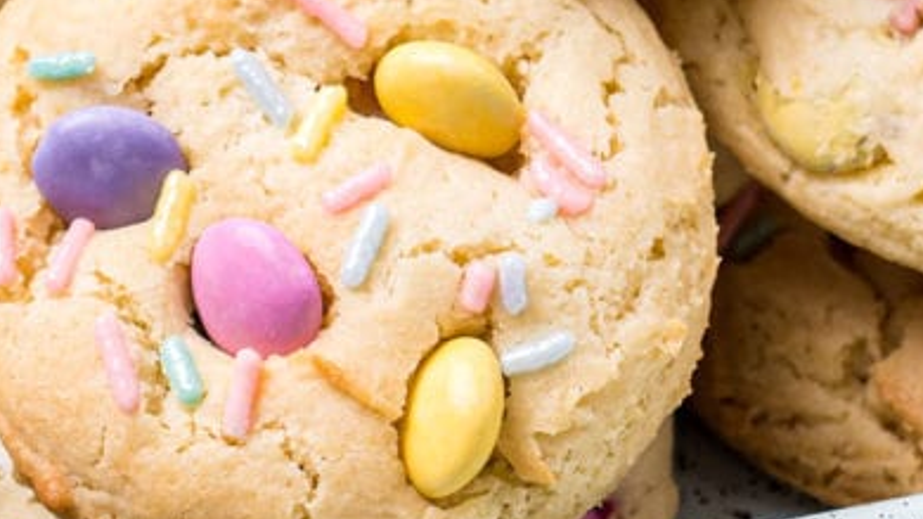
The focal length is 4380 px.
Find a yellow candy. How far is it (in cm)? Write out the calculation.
Pixel: (453, 418)
Endpoints: (431, 496), (472, 340)
Size in the image = sqrt((472 - 431)^2 + (496 - 340)^2) = 161 px
Real size ≈ 1.4 cm
Depth = focal length * real size / size in the image = 4380 * 1.4 / 161 = 38.1 cm
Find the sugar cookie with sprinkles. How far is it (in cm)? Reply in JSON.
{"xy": [318, 240], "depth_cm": 38.0}
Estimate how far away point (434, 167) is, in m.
0.39
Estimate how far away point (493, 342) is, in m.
0.38
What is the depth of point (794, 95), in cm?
39.5
